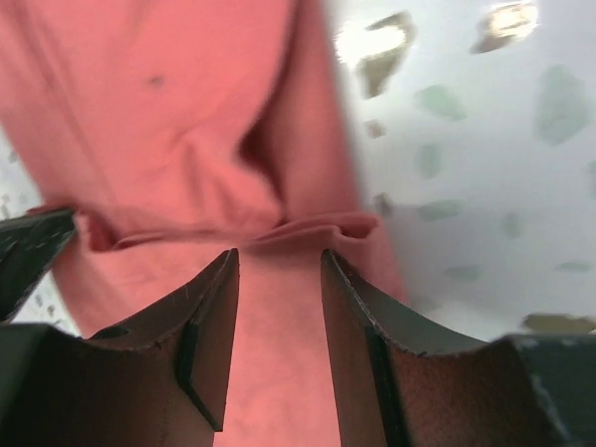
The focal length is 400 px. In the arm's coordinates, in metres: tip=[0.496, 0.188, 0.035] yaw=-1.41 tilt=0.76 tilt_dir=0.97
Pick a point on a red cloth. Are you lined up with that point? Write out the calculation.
Red cloth: at (161, 95)
Where the gripper would land if lowered straight down: (292, 249)
Offset right in the image ≈ -0.069 m
Offset up in the image ≈ 0.056 m
Image right, in the arm's axes = (cos(yaw), sin(yaw)) = (cos(-1.41), sin(-1.41)) = (0.160, -0.987)
Image up, in the arm's axes = (-sin(yaw), cos(yaw)) = (0.987, 0.160)
Move = offset right * image right + offset up * image up = -0.069 * (0.160, -0.987) + 0.056 * (0.987, 0.160) = (0.044, 0.077) m
Target = tip + move = (0.496, 0.188) + (0.044, 0.077) = (0.540, 0.265) m
Distance to move = sqrt(0.044^2 + 0.077^2) = 0.089 m
Lined up (within 0.02 m)? 0.089 >= 0.02, so no
